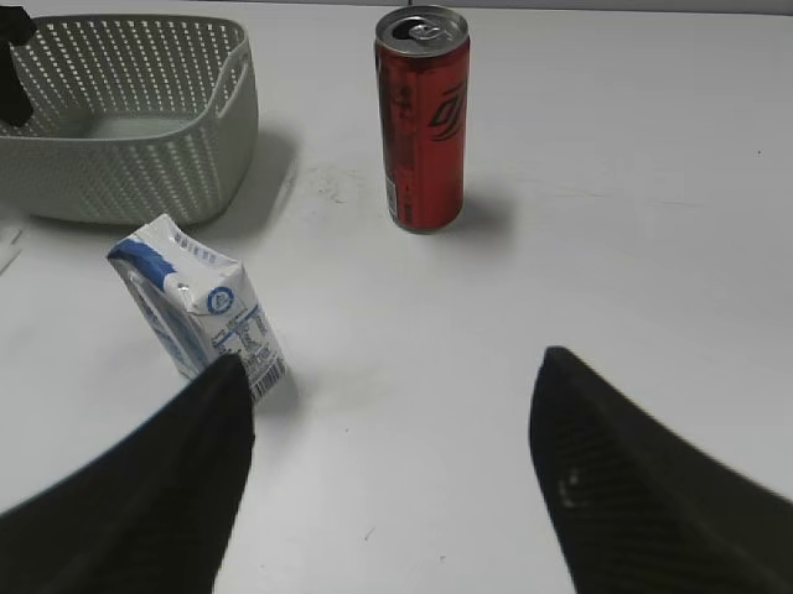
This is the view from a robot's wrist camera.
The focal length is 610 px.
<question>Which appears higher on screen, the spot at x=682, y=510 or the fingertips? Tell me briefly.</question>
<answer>The fingertips are higher in the frame.</answer>
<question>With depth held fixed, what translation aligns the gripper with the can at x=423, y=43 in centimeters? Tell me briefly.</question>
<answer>Approximately 2.1 cm right and 5.0 cm up.</answer>
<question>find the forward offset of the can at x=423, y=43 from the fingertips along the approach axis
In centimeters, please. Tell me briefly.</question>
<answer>About 24.6 cm along the axis.</answer>
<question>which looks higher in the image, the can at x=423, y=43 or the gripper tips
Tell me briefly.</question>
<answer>The can at x=423, y=43 is higher in the image.</answer>
